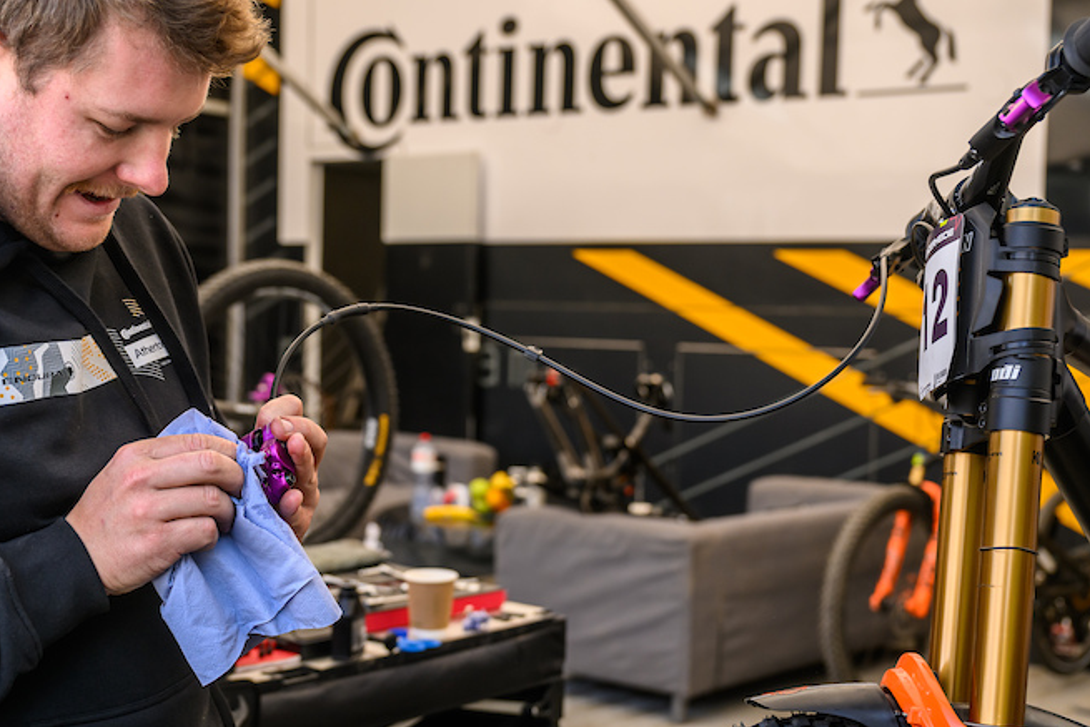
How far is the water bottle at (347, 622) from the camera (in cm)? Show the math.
Edges: (346, 581), (346, 660)
Actual size ≈ 12.9 cm
Size in pixels = 660 − 581 = 79 px
Focal length ≈ 1340 px
Depth = focal length × actual size / size in pixels = 1340 × 12.9 / 79 = 218.8 cm
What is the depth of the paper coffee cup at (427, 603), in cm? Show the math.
Edges: (430, 567), (430, 631)
Actual size ≈ 11.1 cm
Size in pixels = 631 − 567 = 64 px
Depth = focal length × actual size / size in pixels = 1340 × 11.1 / 64 = 232.4 cm
